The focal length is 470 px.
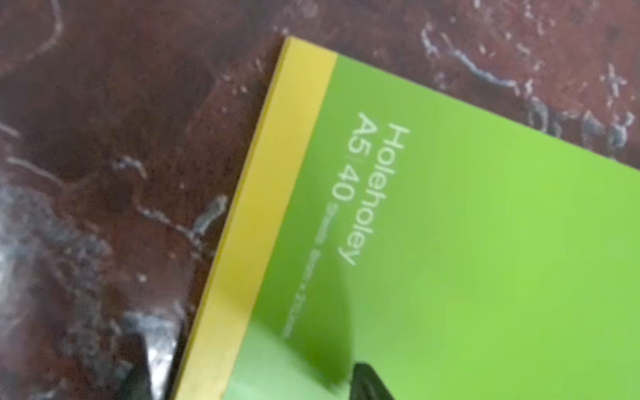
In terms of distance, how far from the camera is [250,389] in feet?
0.36

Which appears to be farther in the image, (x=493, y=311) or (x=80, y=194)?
(x=493, y=311)

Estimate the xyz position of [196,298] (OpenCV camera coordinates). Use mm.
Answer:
(-26, 18, 97)

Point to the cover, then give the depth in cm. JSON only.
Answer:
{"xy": [522, 282], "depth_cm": 12.9}

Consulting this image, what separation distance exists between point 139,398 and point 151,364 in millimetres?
12

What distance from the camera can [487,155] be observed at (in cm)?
11.2

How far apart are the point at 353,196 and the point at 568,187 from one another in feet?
0.19

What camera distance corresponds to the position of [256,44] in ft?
0.28

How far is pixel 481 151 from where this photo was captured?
0.11 metres

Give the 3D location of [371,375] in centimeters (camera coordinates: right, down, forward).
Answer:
(0.9, 3.0, 9.6)

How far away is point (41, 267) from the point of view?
83 mm

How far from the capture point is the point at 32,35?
0.07 metres

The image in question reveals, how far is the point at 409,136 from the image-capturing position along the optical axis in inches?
4.00

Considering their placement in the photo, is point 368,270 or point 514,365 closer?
point 368,270

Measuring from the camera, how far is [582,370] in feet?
0.49

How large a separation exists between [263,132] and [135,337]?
0.153 feet

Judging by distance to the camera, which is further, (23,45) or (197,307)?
(197,307)

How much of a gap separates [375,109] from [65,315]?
2.83 inches
